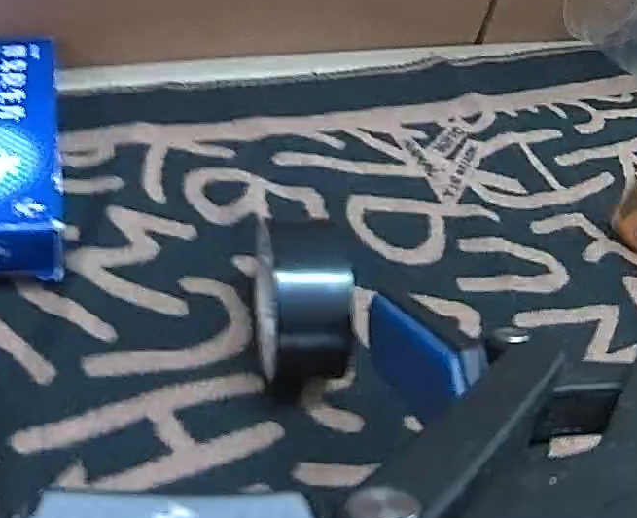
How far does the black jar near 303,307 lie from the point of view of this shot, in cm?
16.5 cm
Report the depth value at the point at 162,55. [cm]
27.5 cm
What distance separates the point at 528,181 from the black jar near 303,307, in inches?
5.4 in
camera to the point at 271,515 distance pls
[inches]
2.7 in
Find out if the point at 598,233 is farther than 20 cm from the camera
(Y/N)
Y
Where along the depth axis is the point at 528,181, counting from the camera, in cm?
26.7 cm
